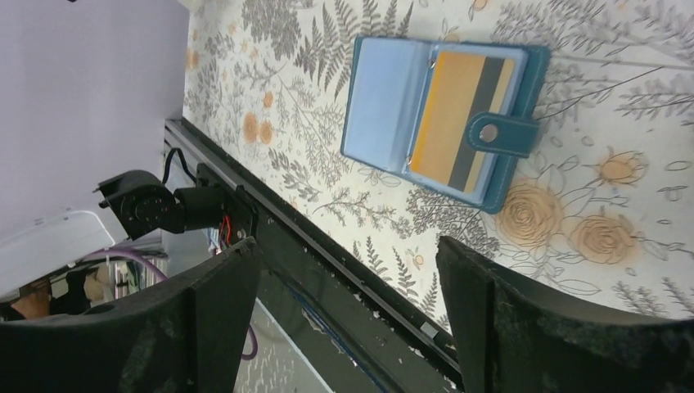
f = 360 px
- Which one is closer up, the spot at pixel (640, 102) or the spot at pixel (345, 318)? Tell me briefly.
- The closer one is the spot at pixel (640, 102).
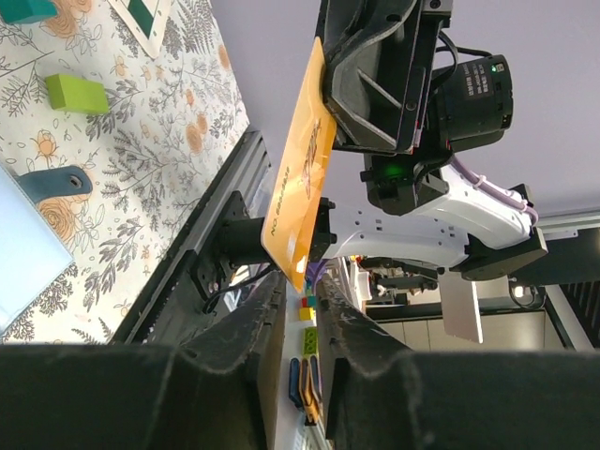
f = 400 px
- Which one is closer up, the orange card @ (299, 187) or the spot at pixel (370, 131)? Tell me briefly.
- The closer one is the orange card @ (299, 187).
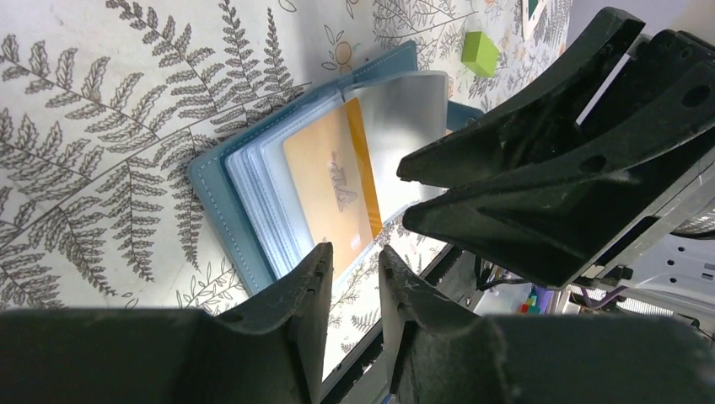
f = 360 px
- Which one is closer up, the spot at pixel (22, 233) or the spot at pixel (343, 205)? Tell me briefly.
- The closer one is the spot at pixel (22, 233).
